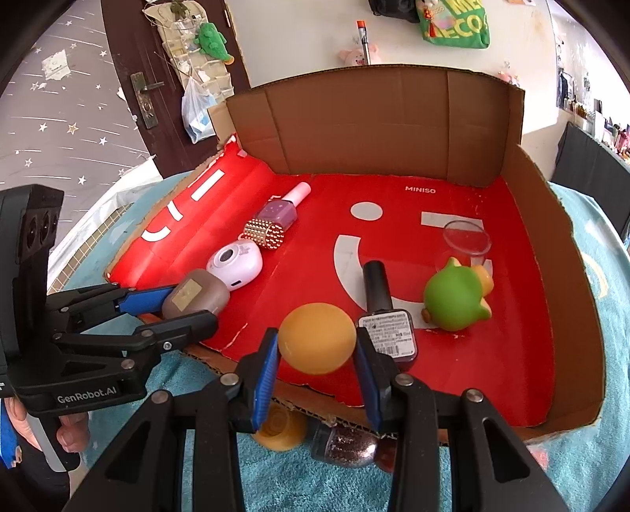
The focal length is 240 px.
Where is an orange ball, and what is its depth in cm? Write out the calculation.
Location: (318, 333)
Opposite edges: (278, 338), (355, 338)
Span in pixels = 355 - 278 = 77 px
Actual span ≈ 3.6 cm
Distance from the camera = focal length · actual span / span in pixels = 240 · 3.6 / 77 = 11.2 cm
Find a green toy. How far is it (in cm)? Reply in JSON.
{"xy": [456, 292], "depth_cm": 12.3}
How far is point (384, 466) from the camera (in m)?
0.086
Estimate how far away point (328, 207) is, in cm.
25.0
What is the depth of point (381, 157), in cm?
25.7
